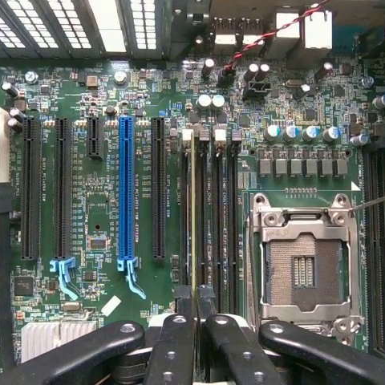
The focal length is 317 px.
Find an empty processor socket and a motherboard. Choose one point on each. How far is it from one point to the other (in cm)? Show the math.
Empty processor socket: pixel (302, 270), depth ≈ 21.0 cm
Motherboard: pixel (90, 201), depth ≈ 20.9 cm
Difference in the image plane ≈ 14.8 cm
Depth difference = 21.0 - 20.9 = 0.1 cm
Total distance = sqrt(difference in the image plane^2 + depth difference^2) = sqrt(14.8^2 + 0.1^2) = 14.8 cm
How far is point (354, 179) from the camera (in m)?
0.22
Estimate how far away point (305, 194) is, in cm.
21.4
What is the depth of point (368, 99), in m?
0.22
